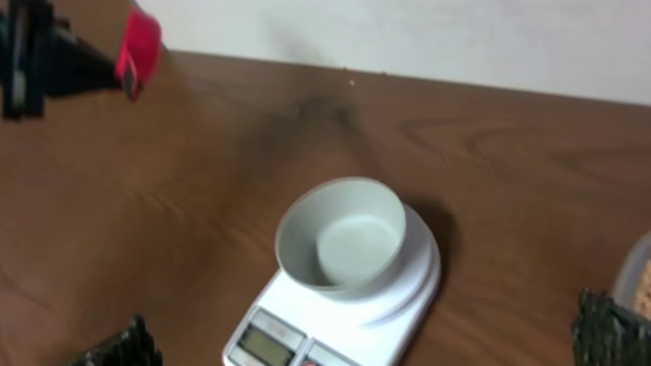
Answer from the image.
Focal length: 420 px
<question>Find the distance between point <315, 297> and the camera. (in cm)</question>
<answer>38.7</answer>
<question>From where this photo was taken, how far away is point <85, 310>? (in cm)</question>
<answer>53.0</answer>
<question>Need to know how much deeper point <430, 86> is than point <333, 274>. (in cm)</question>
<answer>20.6</answer>
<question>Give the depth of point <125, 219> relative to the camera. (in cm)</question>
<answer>62.9</answer>
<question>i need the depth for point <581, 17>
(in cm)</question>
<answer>42.7</answer>
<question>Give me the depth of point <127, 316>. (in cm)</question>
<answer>49.9</answer>
